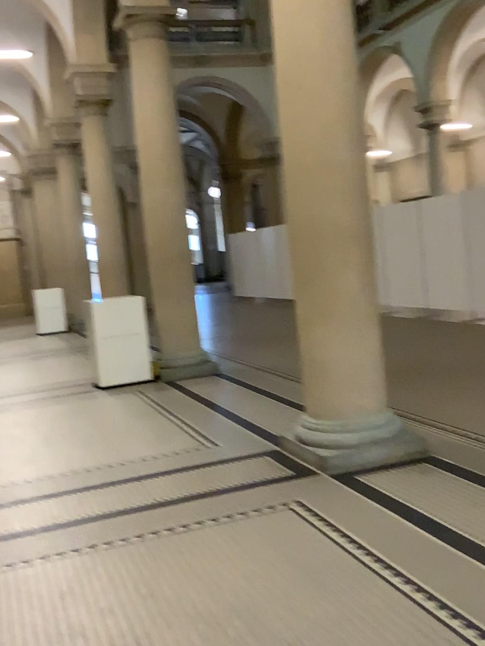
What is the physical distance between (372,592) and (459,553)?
0.53m

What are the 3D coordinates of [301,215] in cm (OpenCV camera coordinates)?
(37, -67, 468)

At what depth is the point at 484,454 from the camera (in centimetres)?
455

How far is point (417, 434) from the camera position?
15.9 ft

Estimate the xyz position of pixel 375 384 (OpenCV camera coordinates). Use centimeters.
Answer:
(83, 39, 475)

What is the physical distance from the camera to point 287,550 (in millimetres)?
3513

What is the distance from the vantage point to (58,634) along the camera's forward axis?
2.91 m

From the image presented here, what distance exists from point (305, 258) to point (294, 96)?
3.25 feet

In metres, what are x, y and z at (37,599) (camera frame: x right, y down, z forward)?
(-0.88, 1.19, 3.24)

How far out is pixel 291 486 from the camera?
14.4ft

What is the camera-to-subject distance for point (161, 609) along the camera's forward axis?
3.03 metres

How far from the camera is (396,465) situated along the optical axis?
14.8 feet

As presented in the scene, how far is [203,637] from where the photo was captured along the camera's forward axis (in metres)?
2.78

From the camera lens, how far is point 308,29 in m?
4.48

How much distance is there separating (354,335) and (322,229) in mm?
682
